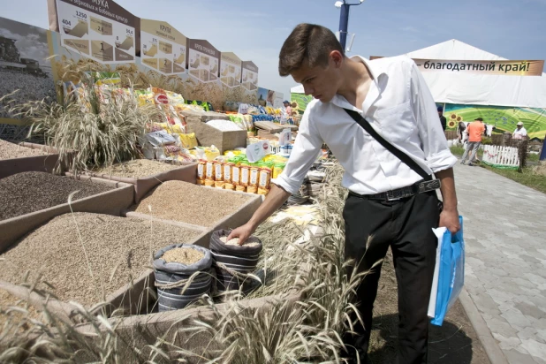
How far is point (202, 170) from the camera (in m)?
3.92
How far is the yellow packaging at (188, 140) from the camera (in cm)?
503.9
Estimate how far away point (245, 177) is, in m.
3.70
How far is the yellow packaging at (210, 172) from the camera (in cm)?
389.4
